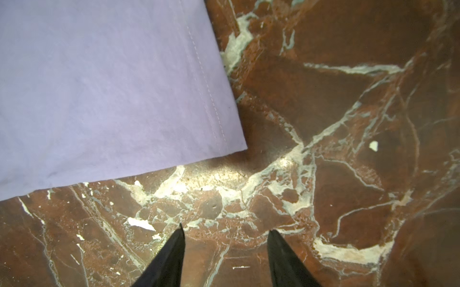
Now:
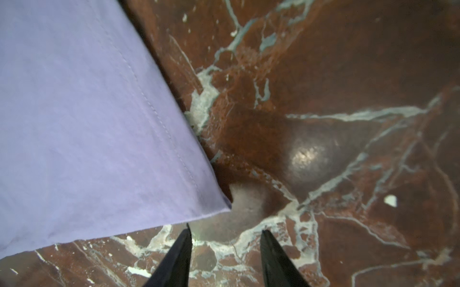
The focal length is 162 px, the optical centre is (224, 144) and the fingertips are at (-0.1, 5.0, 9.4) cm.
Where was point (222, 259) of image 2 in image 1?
[228, 205]
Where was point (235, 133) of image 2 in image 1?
[260, 76]
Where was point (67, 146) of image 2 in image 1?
[95, 76]
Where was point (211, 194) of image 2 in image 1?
[233, 132]
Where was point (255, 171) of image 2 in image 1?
[272, 114]
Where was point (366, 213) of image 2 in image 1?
[355, 157]
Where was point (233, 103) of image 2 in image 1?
[263, 48]
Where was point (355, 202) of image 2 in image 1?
[348, 147]
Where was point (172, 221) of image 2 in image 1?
[188, 160]
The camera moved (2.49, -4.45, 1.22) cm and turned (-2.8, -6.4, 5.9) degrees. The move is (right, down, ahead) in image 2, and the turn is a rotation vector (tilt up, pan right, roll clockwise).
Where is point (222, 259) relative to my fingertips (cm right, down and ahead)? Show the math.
Match in image 1: (228, 205)
Lens distortion: small
With the camera's turn undone = (228, 205) rotated by (2.8, 6.4, -5.9) degrees = (252, 195)
Disparity in y = 195 - 259 = -64 px
Pixels from centre = 195 - 144 = 51 px
Depth = (focal length * move down - pixels from centre * move ahead) / disparity = (162 * (-4.45) - 51 * 1.22) / (-64) = (-720.9 - 62.22) / (-64) = -783.12 / (-64) = 12.2 cm
Right of the camera ≈ -0.1 cm
Down from the camera ≈ 8.1 cm
Offset = (right, down, depth) - fingertips = (-0.1, 8.1, 12.2) - (-0.1, 5.0, 9.4) = (0.0, 3.1, 2.8) cm
Is that point where the fingertips would close? no
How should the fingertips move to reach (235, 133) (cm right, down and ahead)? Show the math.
Match in image 1: (260, 76)
Lens distortion: small
With the camera's turn undone = (260, 76) rotated by (2.8, 6.4, -5.9) degrees = (272, 60)
Disparity in y = 60 - 133 = -73 px
Pixels from centre = 60 - 144 = -84 px
Depth = (focal length * move down - pixels from centre * move ahead) / disparity = (162 * (-4.45) - (-84) * 1.22) / (-73) = (-720.9 - (-102.48)) / (-73) = -618.42 / (-73) = 8.5 cm
Right of the camera = (x - centre x) * depth / focal length = (235 - 224) * 8.5 / 162 = 0.6 cm
Down from the camera = (y - centre y) * depth / focal length = (133 - 144) * 8.5 / 162 = -0.6 cm
Offset = (right, down, depth) - fingertips = (0.6, -0.6, 8.5) - (-0.1, 5.0, 9.4) = (0.7, -5.6, -0.9) cm
Is that point where the fingertips would close? no
